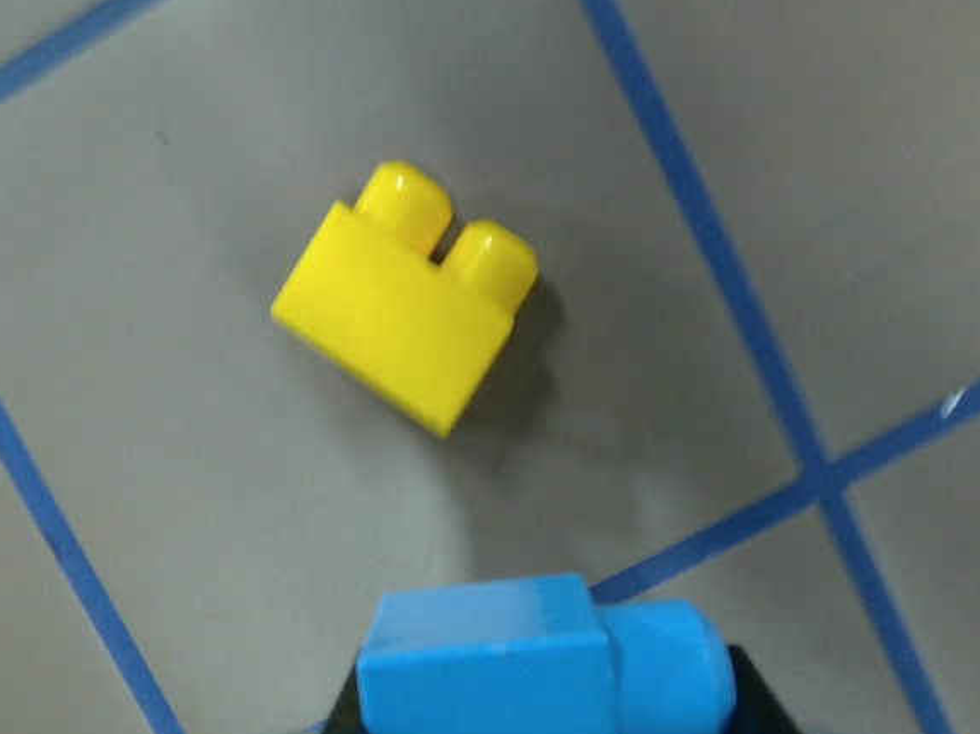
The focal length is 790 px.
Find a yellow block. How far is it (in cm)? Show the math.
Position in the image: (417, 326)
Edge pixels: (318, 228), (499, 350)
Size in pixels = sqrt((499 - 318)**2 + (350 - 228)**2) = 218 px
Real size ~ 6.3 cm
Depth = focal length * real size / size in pixels = 790 * 6.3 / 218 = 22.8 cm
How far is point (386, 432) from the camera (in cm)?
26.6
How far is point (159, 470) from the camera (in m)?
0.270
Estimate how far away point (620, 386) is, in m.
0.262
